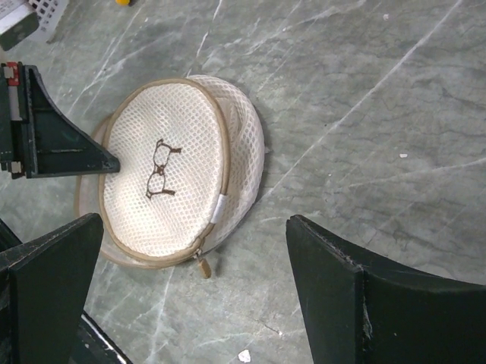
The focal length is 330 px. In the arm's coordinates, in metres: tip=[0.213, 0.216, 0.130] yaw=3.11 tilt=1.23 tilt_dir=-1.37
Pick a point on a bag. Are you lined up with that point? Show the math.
Bag: pixel (167, 181)
Going straight down, the gripper lands at: (287, 243)
Offset right in the image ≈ -0.095 m
Offset up in the image ≈ 0.057 m
Image right, in the arm's axes = (cos(yaw), sin(yaw)) = (cos(3.11), sin(3.11)) = (-1.000, 0.032)
Image up, in the arm's axes = (-sin(yaw), cos(yaw)) = (-0.032, -1.000)
Move = offset right · image right + offset up · image up = -0.095 · (-1.000, 0.032) + 0.057 · (-0.032, -1.000) = (0.093, -0.060) m
Goal = tip + move = (0.213, 0.216) + (0.093, -0.060) = (0.306, 0.156) m
Distance to move = √(0.093² + (-0.060)²) = 0.111 m
Lined up (within 0.02 m)? 0.111 ≥ 0.02, so no
